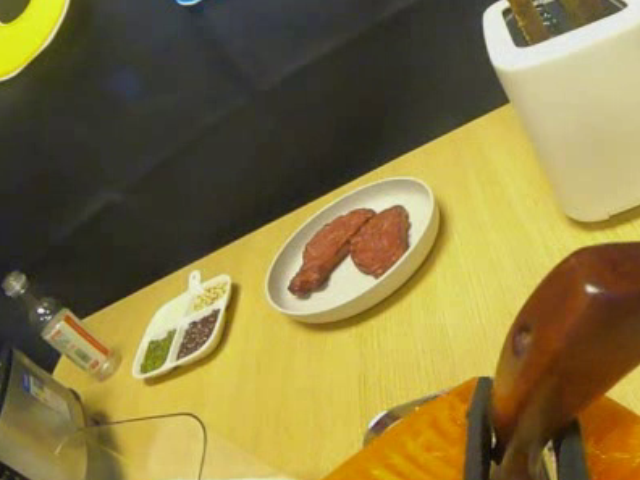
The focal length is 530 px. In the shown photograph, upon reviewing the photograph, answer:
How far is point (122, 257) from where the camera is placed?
90.0 cm

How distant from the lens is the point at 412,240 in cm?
47.6

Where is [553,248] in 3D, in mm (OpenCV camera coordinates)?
(175, 10, 362)

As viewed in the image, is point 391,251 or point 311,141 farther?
point 311,141

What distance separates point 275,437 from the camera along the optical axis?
394mm

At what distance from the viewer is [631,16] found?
227 millimetres

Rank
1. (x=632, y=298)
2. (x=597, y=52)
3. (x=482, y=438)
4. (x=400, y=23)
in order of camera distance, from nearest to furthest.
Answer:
1. (x=632, y=298)
2. (x=482, y=438)
3. (x=597, y=52)
4. (x=400, y=23)

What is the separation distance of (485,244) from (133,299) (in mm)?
656

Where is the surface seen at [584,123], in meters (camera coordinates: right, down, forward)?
(0.161, -0.081, 0.280)

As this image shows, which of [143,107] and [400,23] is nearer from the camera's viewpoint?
[400,23]

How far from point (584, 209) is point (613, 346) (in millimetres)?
302

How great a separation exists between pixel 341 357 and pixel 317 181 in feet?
1.459

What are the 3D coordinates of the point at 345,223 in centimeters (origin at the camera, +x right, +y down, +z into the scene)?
(2.8, -2.0, 56.9)

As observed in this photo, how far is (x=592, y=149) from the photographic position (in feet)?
0.962

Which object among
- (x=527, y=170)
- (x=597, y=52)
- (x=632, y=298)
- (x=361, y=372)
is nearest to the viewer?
(x=632, y=298)

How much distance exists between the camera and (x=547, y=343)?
3.17 inches

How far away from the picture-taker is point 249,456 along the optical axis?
0.393 m

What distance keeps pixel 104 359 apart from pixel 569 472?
69.7cm

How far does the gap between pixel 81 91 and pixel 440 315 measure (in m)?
0.682

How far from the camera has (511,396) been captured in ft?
0.324

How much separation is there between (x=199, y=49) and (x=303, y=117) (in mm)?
197

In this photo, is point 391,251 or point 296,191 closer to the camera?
point 391,251

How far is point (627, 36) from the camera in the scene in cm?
23.2
